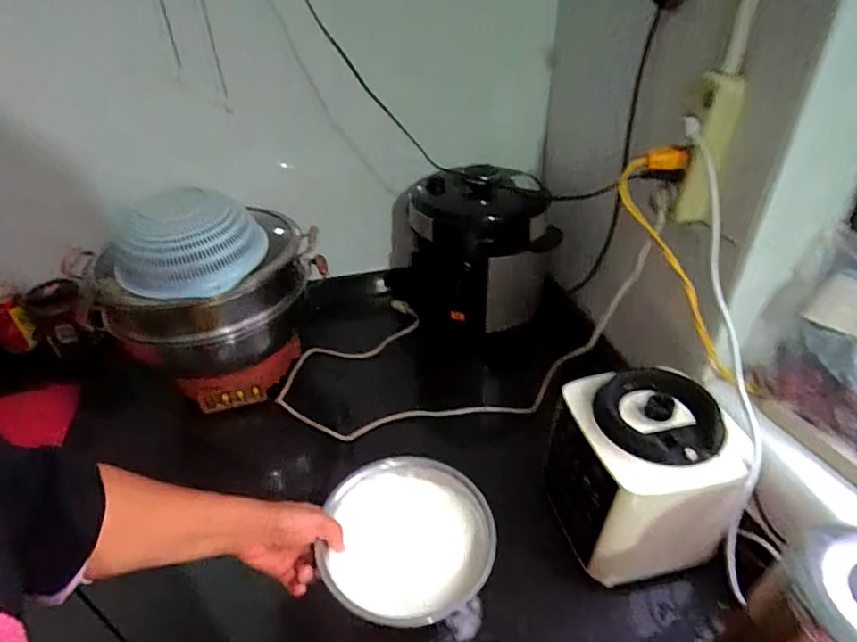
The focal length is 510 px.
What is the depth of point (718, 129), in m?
0.578
